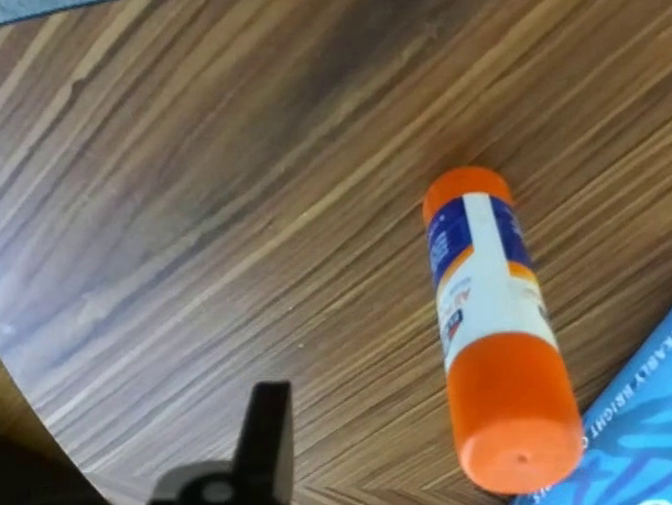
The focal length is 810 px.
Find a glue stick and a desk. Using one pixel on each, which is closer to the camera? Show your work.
Glue stick: pixel (485, 287), depth ~ 19.7 cm
Desk: pixel (120, 222), depth ~ 25.7 cm
Comparison: 19.7 < 25.7
Closer: glue stick
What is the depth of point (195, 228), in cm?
25.8
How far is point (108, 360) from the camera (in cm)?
29.3
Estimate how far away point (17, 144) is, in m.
0.239
